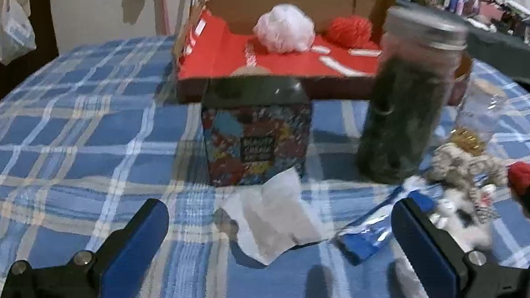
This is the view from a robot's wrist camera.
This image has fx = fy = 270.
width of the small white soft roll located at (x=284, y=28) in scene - 92 millimetres
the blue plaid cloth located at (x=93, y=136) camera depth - 216 millimetres
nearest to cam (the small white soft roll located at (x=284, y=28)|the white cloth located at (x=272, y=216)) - the white cloth
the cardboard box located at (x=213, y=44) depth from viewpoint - 361 millimetres
